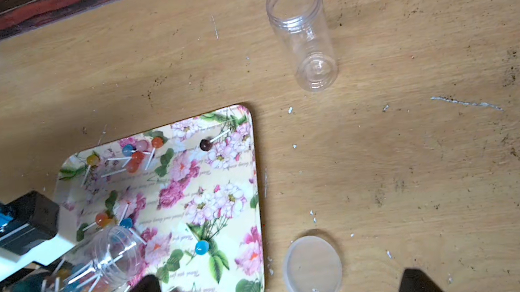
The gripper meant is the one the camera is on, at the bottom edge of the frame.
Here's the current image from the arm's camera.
I need to center on the flowered tray at (190, 203). Shift left or right?
left
how far is the hand from the lid at (312, 262) at the finger tips
Give it in cm.
20.6
How far past the fingertips, in the pointing direction, is the flowered tray at (190, 203) (cm)?
20.7
